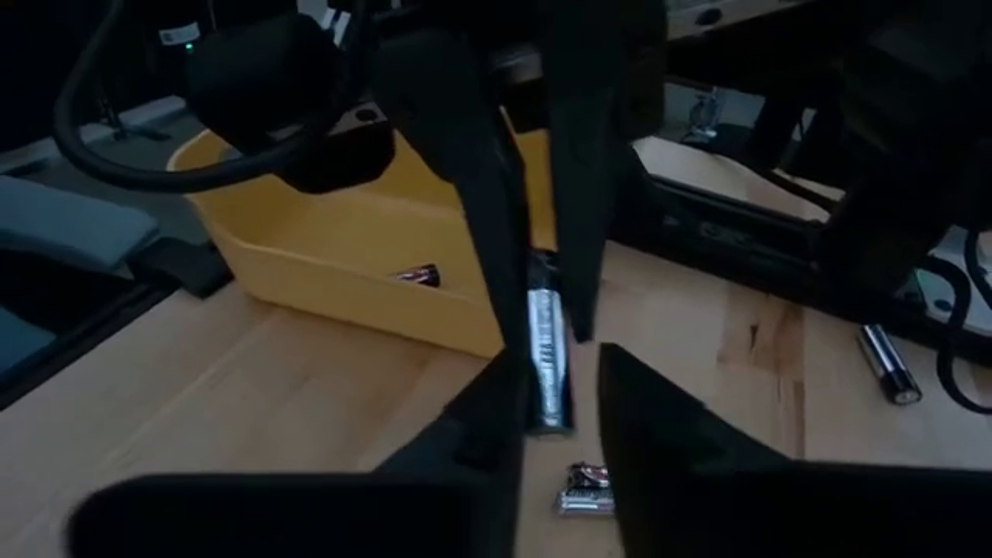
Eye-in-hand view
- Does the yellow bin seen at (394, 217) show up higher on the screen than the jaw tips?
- Yes.
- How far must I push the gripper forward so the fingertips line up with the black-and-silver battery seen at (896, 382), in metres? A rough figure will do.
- 0.14 m.
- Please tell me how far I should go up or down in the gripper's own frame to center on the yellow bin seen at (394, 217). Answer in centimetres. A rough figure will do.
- 3 cm down.
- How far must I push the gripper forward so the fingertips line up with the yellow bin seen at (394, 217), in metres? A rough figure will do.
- 0.24 m.
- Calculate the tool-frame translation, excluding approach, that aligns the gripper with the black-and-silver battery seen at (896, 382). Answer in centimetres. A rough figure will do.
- 20 cm right, then 9 cm down.
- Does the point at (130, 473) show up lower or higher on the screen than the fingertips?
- Lower.
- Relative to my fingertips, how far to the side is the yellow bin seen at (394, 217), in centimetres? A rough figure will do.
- 8 cm left.
